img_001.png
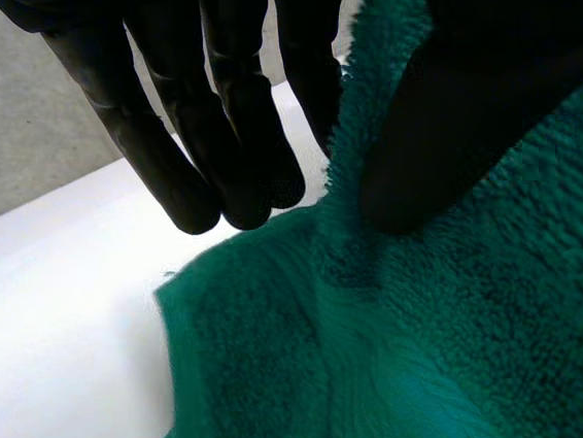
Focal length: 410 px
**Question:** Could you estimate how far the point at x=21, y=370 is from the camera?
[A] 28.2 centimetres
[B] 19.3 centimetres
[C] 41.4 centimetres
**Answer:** [A]

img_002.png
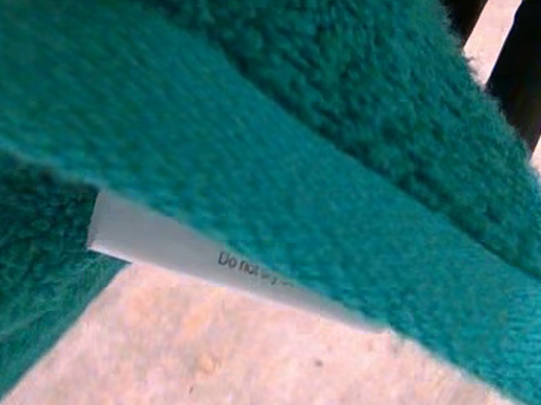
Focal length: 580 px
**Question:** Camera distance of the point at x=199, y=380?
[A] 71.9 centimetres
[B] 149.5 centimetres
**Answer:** [A]

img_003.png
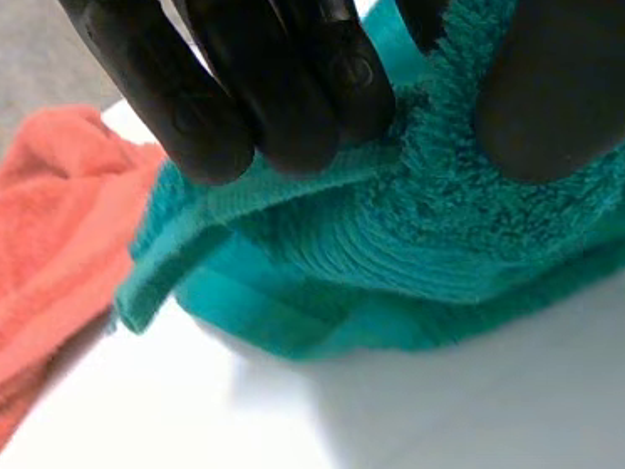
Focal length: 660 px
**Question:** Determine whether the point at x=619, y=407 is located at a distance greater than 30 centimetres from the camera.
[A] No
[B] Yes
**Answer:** [A]

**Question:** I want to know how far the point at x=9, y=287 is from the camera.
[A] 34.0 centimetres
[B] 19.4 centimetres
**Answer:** [A]

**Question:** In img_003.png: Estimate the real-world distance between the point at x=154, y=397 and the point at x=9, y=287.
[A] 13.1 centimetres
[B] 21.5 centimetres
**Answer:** [A]

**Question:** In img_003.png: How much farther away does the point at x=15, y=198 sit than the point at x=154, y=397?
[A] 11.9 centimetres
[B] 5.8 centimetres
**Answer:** [A]

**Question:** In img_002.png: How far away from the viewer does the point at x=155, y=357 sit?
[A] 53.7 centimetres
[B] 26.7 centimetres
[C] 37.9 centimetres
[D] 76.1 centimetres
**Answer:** [D]

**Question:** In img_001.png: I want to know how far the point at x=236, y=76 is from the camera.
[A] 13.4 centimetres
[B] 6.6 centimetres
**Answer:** [A]

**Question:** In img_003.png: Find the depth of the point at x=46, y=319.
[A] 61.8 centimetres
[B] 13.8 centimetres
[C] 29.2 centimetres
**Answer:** [C]

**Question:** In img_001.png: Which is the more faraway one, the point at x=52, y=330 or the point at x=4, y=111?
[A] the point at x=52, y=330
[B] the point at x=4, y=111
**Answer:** [B]

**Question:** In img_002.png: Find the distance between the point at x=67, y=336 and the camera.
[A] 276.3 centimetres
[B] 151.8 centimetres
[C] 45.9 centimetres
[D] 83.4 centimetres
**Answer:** [D]

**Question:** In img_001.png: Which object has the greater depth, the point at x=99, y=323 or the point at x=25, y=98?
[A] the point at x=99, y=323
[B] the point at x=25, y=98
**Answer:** [B]

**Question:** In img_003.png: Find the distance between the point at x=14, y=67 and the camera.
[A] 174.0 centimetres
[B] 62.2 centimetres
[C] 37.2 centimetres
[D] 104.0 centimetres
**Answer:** [B]

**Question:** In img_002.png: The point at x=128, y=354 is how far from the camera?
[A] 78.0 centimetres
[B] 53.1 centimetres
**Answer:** [A]

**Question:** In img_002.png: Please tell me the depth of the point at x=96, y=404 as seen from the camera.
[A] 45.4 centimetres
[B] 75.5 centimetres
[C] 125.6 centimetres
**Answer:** [B]

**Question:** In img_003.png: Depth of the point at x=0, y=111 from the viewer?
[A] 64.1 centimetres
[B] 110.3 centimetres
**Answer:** [A]

